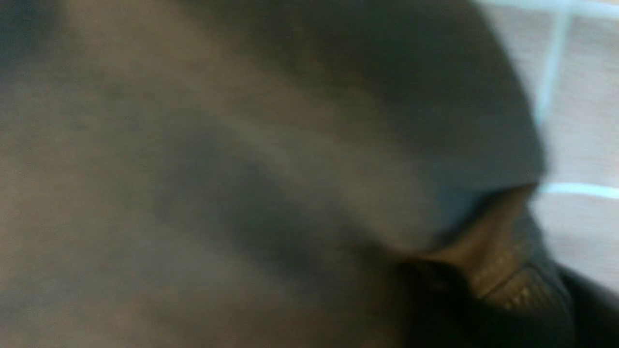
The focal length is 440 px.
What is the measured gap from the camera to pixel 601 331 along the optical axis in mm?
87

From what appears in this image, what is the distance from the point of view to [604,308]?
86 mm

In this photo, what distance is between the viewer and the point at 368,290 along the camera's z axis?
12.2 cm

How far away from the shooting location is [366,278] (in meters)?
0.121
